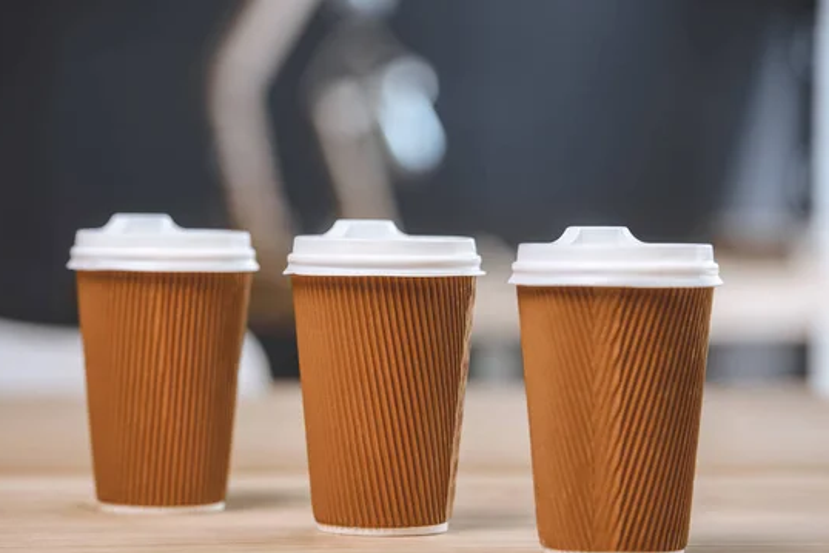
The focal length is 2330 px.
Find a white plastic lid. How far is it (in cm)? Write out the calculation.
Pixel: (614, 261)
Edge pixels: (518, 259), (718, 267)
Span in the image = √((718 − 518)² + (267 − 259)²) = 200 px
Real span ≈ 8.4 cm
Distance = focal length × real span ÷ span in the image = 2330 × 8.4 ÷ 200 = 97.9 cm
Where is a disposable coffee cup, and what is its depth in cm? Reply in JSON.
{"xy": [615, 390], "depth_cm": 97.9}
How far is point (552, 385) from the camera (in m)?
0.990
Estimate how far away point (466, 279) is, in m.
1.078
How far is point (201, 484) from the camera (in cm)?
115.6
